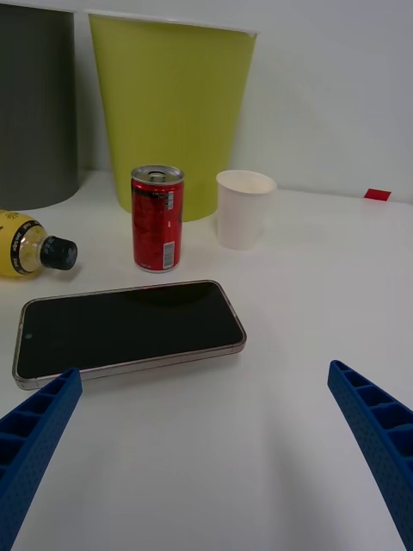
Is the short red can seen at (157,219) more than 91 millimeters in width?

No

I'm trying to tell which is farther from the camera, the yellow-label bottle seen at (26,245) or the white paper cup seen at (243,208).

The white paper cup

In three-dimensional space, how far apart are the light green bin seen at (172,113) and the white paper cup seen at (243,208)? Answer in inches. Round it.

5 inches

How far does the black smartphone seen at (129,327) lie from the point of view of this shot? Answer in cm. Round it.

26 centimeters

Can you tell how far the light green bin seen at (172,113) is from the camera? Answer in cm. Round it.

38 centimeters

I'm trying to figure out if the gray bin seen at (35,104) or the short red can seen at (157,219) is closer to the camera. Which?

The short red can

